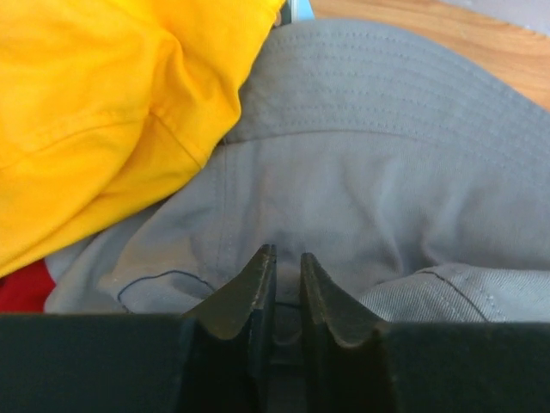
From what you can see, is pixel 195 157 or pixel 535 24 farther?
pixel 535 24

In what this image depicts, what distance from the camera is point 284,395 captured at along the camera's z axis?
12.0 centimetres

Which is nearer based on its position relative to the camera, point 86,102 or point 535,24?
point 86,102

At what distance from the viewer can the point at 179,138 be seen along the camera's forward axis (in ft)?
0.54

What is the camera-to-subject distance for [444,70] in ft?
0.55

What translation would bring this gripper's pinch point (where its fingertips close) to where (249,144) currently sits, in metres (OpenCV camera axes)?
(-0.017, -0.048, 0.023)

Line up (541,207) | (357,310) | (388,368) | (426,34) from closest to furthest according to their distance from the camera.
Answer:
1. (388,368)
2. (357,310)
3. (541,207)
4. (426,34)

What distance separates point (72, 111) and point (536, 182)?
197 mm

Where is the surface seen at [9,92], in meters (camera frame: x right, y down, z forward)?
(-0.106, -0.045, 0.151)

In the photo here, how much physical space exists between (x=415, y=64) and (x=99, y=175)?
148mm

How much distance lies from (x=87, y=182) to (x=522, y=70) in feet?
1.27

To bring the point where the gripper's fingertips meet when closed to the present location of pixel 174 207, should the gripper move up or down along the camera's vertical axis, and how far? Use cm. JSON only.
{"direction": "up", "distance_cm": 1.9}

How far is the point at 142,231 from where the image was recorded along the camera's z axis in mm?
162

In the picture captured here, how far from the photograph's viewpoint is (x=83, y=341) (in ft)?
0.11

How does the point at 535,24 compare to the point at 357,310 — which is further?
the point at 535,24

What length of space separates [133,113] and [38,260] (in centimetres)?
7.5

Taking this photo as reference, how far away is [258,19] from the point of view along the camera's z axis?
15.8cm

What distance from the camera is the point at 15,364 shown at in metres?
0.03

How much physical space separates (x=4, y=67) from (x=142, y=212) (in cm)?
7.6

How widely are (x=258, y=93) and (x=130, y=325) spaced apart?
15.2 centimetres

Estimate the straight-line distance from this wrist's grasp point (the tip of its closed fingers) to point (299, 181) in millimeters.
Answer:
32

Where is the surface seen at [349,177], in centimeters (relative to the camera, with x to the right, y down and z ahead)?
(3.1, -1.2, 15.5)

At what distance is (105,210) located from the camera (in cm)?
16.4

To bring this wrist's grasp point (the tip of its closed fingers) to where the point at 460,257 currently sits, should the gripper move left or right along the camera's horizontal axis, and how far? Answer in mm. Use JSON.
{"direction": "right", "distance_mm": 67}

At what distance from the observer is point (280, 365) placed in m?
0.12

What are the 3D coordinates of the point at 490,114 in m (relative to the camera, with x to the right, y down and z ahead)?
(0.098, -0.042, 0.165)

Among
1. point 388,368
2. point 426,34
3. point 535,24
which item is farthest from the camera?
point 535,24
